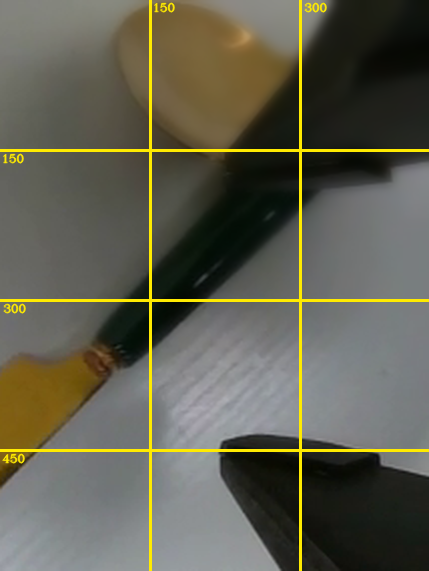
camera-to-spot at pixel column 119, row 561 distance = 16.0 cm.
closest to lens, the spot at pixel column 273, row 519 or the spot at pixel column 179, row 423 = The spot at pixel column 273, row 519.
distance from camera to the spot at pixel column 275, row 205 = 17.2 cm.
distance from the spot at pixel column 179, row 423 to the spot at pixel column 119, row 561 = 3.1 cm.
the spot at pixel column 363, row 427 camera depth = 19.0 cm.
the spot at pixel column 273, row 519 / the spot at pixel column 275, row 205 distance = 7.7 cm.
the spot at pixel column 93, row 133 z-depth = 15.9 cm.
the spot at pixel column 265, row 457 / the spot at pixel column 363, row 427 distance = 5.3 cm.
